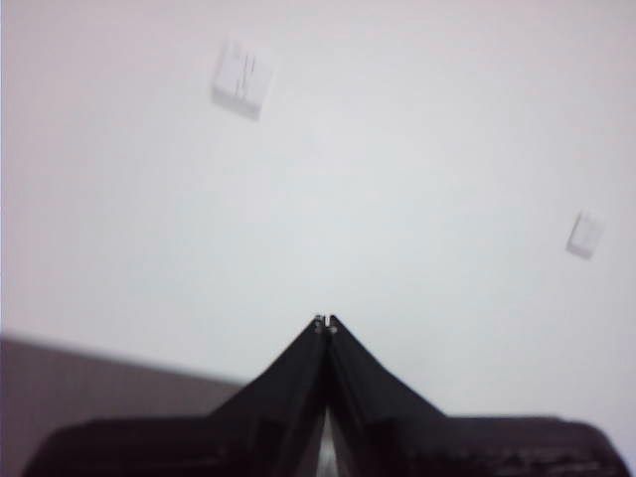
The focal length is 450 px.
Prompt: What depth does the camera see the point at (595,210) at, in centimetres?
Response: Approximately 96.9cm

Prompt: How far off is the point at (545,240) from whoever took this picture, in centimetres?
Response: Approximately 94.4cm

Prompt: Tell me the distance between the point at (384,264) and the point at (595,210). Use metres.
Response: Approximately 0.489m

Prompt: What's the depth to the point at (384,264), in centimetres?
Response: Approximately 86.6cm

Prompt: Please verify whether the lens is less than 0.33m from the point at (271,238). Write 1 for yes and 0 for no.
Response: 0

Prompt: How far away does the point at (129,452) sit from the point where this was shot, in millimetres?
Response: Approximately 52mm

